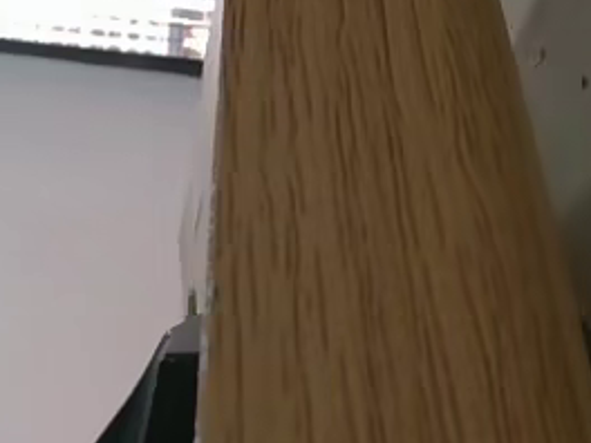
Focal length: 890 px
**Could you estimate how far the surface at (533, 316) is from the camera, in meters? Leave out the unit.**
0.069

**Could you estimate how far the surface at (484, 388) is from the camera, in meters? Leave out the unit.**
0.064

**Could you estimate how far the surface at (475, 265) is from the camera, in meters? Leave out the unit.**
0.071

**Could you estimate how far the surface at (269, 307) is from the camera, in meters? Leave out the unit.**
0.067

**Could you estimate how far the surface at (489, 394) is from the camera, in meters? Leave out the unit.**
0.064

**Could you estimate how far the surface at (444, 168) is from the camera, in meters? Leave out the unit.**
0.078

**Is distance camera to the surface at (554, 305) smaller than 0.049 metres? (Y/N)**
N

